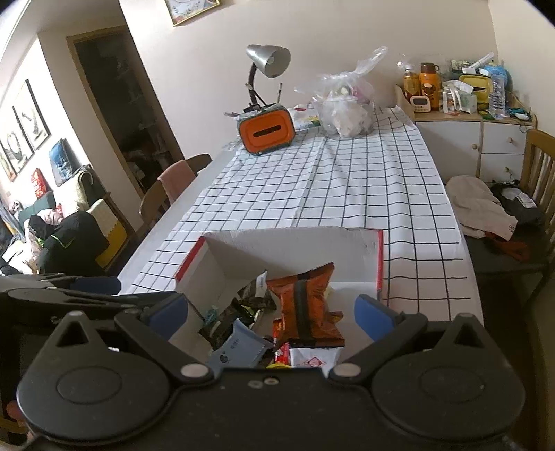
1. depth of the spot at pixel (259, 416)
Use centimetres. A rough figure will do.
4
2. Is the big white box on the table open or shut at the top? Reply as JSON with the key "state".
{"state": "open"}
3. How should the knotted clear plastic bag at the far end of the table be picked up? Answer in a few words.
Gently, by its gathered top
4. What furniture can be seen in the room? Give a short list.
Table, chairs, white cabinet with drawers
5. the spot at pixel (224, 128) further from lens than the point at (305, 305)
Yes
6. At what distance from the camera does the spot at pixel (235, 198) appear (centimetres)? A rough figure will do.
70
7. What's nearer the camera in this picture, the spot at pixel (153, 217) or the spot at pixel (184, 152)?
spot at pixel (153, 217)
